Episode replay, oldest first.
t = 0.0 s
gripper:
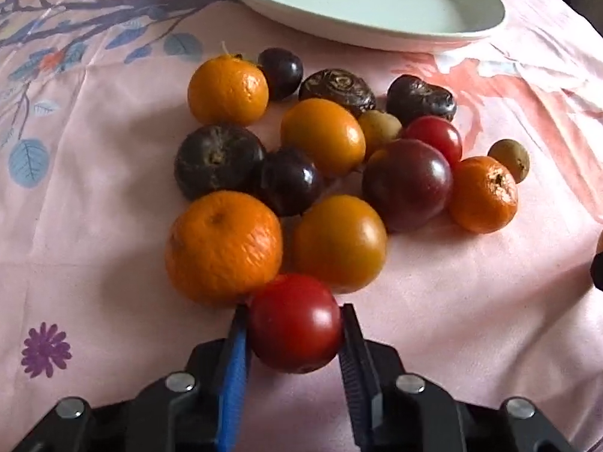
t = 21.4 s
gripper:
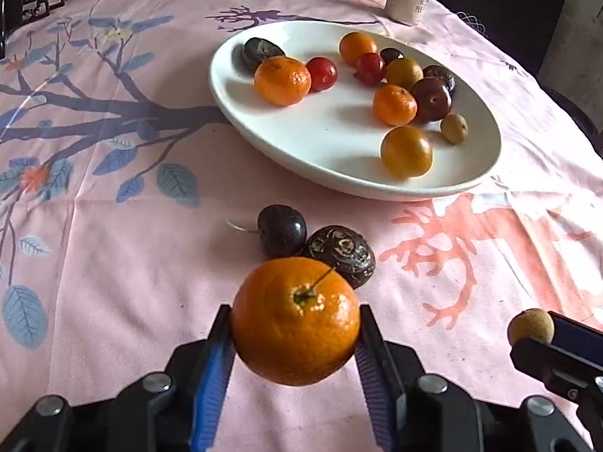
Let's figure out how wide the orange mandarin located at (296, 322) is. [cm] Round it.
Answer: 4 cm
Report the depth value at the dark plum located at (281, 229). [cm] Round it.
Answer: 20 cm
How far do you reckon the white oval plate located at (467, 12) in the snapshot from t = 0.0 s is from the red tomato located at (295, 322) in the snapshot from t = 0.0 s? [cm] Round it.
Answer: 32 cm
